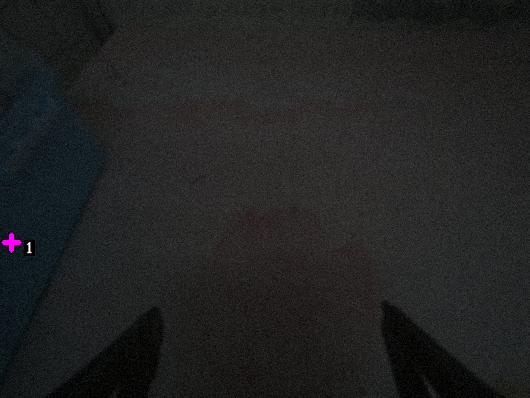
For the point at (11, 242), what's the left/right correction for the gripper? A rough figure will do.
Roughly 0.14 meters left for the point at (11, 242).
